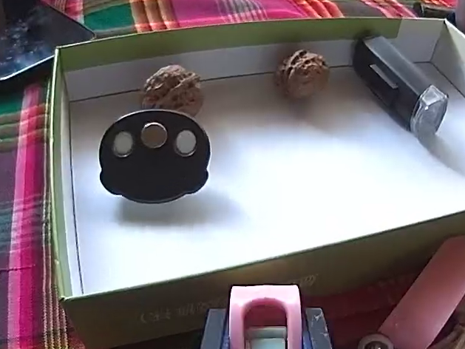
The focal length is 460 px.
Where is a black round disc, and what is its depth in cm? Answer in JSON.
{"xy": [155, 156], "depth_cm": 17.9}
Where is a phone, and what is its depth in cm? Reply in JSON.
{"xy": [17, 30], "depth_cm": 26.4}
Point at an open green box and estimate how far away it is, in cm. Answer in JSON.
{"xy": [301, 267], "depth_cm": 14.3}
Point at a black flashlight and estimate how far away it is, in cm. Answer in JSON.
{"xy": [401, 86], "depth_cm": 22.8}
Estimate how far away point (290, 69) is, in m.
0.228
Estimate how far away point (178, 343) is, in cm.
15.0
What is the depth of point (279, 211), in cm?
19.2
